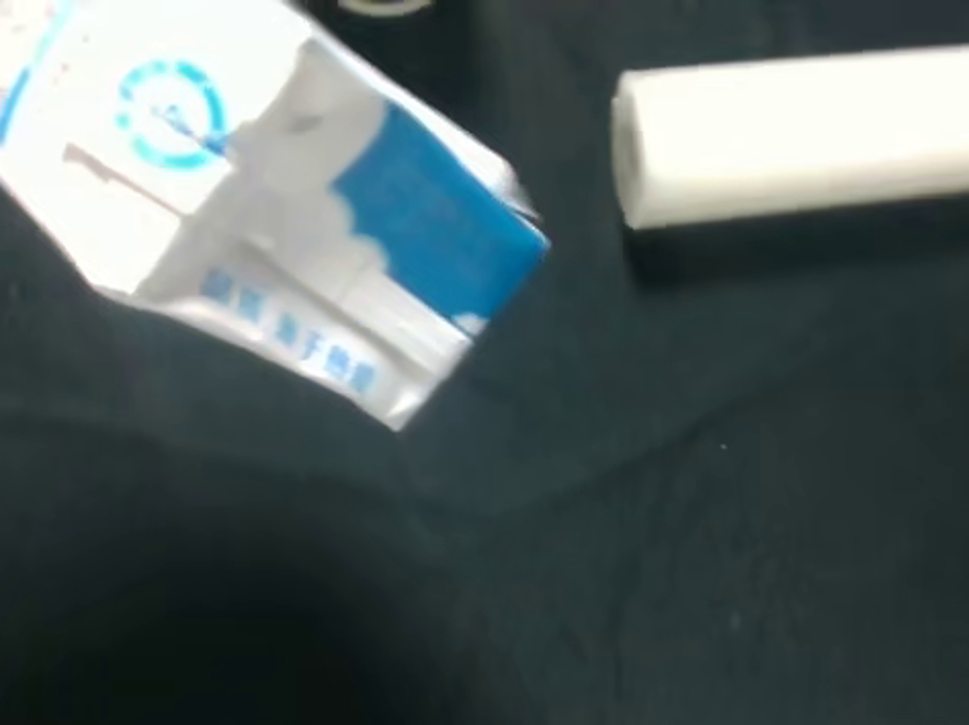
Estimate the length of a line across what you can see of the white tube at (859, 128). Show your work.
Real size ~ 4.9 cm
Edge pixels: (853, 55), (865, 200)
Size in pixels = sqrt((865 - 853)**2 + (200 - 55)**2) = 145 px
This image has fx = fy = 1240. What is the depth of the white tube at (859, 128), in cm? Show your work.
Depth = focal length * real size / size in pixels = 1240 * 4.9 / 145 = 41.9 cm
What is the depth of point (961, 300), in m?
0.471
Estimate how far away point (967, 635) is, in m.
0.456
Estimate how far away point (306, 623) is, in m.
0.417
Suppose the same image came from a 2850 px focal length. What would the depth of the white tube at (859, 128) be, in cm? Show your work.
Depth = focal length * real size / size in pixels = 2850 * 4.9 / 145 = 96.3 cm
